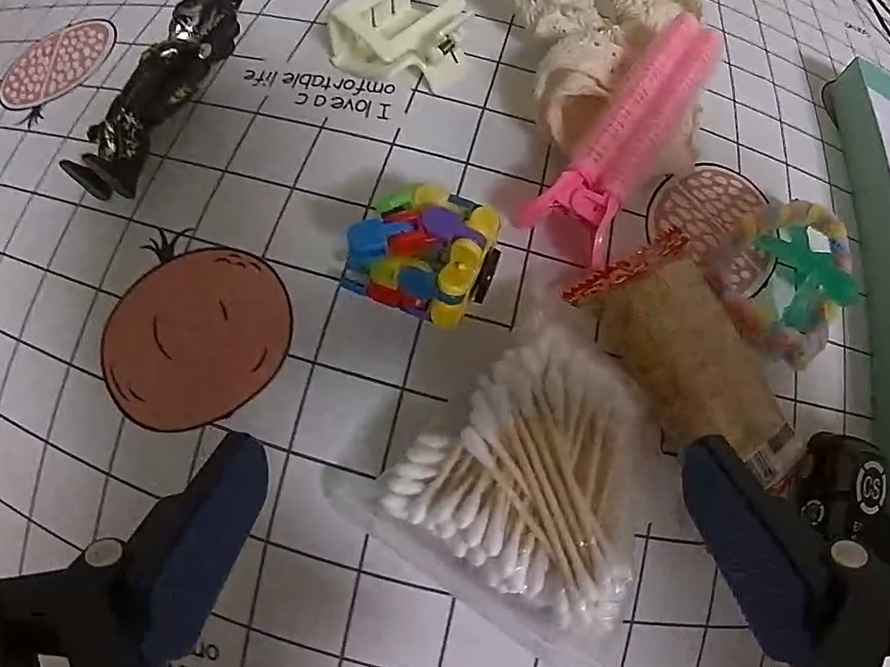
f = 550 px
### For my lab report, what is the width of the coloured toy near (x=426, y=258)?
It measures about 42mm.

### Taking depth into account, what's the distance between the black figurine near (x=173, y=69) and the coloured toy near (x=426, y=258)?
roughly 125mm

